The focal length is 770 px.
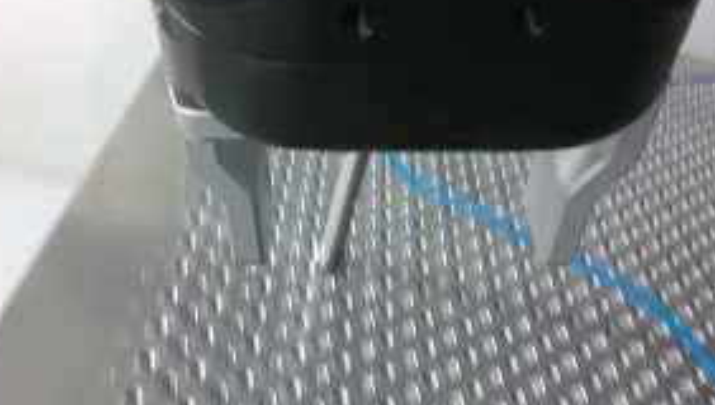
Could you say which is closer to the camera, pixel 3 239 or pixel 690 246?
pixel 690 246

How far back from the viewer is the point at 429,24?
3.16 inches

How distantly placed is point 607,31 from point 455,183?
40.8 centimetres

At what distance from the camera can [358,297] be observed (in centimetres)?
37.5

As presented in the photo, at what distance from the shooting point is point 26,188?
1.389m

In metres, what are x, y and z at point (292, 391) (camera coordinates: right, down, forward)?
(-0.027, 0.078, 0.316)

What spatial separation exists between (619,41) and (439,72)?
19 millimetres

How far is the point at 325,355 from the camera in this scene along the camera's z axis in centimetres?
33.8

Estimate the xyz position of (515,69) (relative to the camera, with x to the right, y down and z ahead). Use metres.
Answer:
(0.017, -0.015, 0.086)

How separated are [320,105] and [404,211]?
1.182 feet

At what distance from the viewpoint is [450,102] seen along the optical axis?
0.292 ft

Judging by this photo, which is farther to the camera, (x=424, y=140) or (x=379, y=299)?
(x=379, y=299)

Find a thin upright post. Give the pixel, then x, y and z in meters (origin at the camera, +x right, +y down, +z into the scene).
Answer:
[343, 208], at (-0.007, 0.003, 0.376)

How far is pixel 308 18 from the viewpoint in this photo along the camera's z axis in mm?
79

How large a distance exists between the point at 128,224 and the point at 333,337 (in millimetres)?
118

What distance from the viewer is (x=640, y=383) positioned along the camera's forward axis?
37.3cm

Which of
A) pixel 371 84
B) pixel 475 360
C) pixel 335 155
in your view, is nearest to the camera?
pixel 371 84

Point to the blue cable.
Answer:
(637, 299)

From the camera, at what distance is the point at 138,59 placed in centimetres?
135.5
